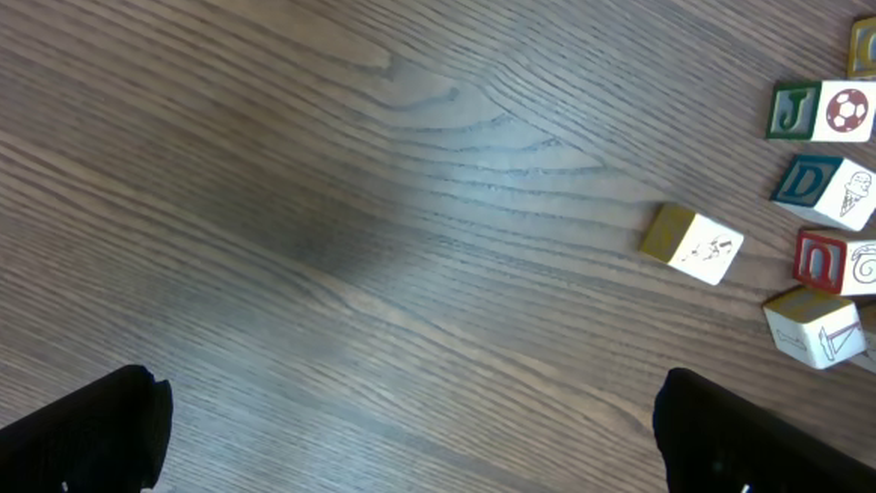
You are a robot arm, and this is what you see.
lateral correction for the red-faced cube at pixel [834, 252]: right
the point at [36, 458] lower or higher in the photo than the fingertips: lower
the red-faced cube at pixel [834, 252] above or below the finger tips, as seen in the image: above
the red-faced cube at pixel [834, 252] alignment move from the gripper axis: right 24.0 cm and down 5.9 cm
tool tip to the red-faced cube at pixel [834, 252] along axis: 16.1 cm
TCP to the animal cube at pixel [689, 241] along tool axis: 15.0 cm
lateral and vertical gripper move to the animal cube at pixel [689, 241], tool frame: right 15.2 cm and down 4.7 cm
